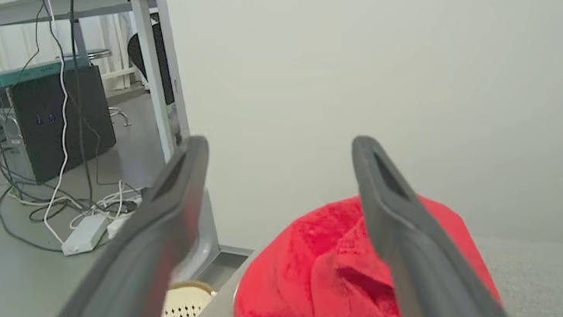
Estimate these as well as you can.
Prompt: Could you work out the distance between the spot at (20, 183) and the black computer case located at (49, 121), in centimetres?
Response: 32

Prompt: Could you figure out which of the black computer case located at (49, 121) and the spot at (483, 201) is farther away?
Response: black computer case located at (49, 121)

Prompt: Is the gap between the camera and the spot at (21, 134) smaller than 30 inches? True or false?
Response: false

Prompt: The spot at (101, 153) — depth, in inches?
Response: 75

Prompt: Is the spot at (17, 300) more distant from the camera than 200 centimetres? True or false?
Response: false

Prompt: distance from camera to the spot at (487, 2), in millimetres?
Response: 565

